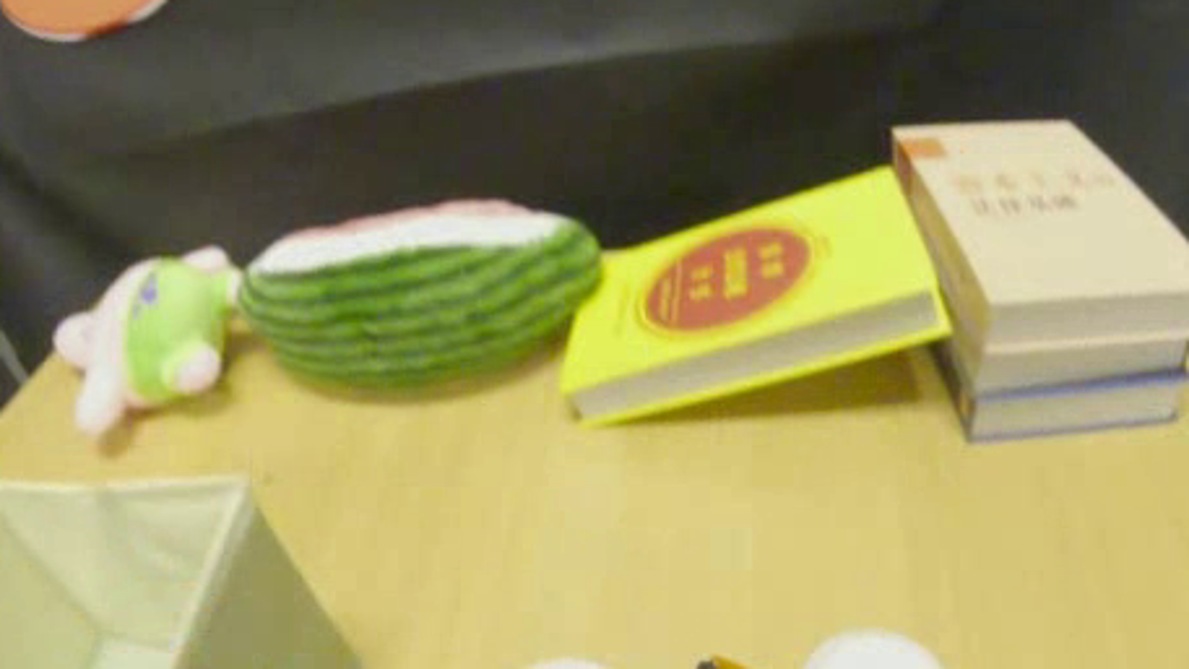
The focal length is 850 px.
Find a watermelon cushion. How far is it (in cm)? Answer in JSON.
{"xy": [420, 290], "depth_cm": 62.2}
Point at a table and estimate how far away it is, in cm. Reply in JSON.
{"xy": [617, 553], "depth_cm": 51.8}
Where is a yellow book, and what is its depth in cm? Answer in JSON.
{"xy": [753, 295], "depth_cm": 57.2}
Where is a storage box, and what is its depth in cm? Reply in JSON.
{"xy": [71, 641], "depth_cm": 48.1}
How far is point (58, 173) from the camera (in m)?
0.963
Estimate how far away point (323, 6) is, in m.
0.783
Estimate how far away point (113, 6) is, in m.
0.819
